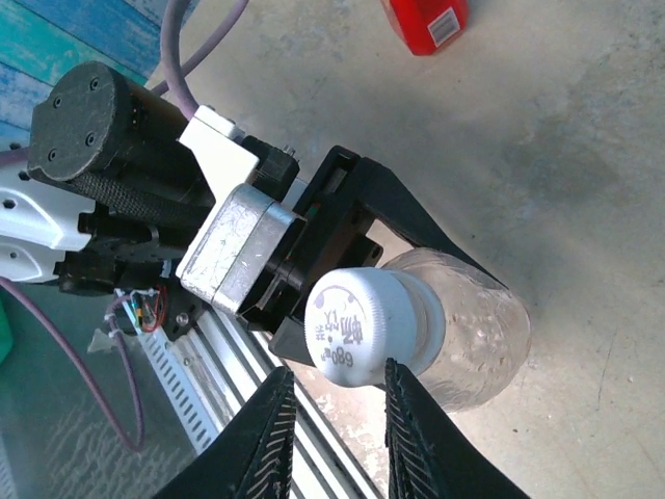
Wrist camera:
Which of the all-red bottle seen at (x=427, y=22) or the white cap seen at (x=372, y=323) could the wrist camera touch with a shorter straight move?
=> the white cap
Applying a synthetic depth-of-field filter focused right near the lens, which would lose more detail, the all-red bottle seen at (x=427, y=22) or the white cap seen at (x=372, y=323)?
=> the all-red bottle
